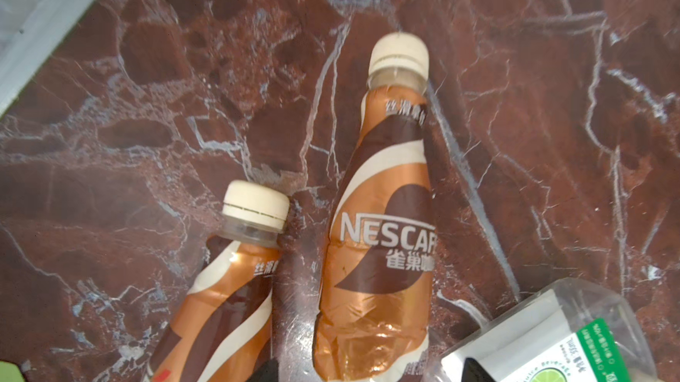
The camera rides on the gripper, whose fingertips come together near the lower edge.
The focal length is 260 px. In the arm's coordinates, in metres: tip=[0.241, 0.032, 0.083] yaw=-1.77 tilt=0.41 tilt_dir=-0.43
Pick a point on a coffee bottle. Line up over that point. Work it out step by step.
Coffee bottle: at (379, 261)
Where the gripper would land: (362, 354)
Offset right in the picture ≈ 0.007 m
Offset up in the picture ≈ 0.036 m
Picture right, in the arm's axes = (cos(yaw), sin(yaw)) = (cos(-1.77), sin(-1.77)) = (-0.198, -0.980)
Picture up, in the arm's axes = (-sin(yaw), cos(yaw)) = (0.980, -0.198)
Move = offset right · picture right + offset up · picture up = 0.007 · (-0.198, -0.980) + 0.036 · (0.980, -0.198) = (0.034, -0.014) m
New position = tip + move = (0.241, 0.032) + (0.034, -0.014) = (0.275, 0.018) m
Length of the move = √(0.034² + (-0.014)²) = 0.037 m
Lined up before the move (within 0.02 m)? 0.037 ≥ 0.02, so no
